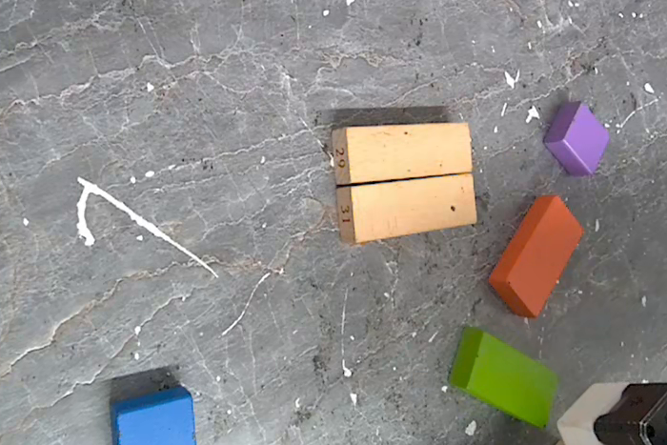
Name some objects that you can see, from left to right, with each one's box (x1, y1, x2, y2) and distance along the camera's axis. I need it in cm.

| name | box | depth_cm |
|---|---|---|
| natural wooden block | [332, 123, 473, 186] | 30.9 |
| natural wooden block | [337, 173, 476, 244] | 30.8 |
| green block | [450, 327, 557, 428] | 32.8 |
| orange-red rectangular block | [489, 194, 583, 317] | 34.9 |
| purple block | [544, 102, 610, 176] | 37.1 |

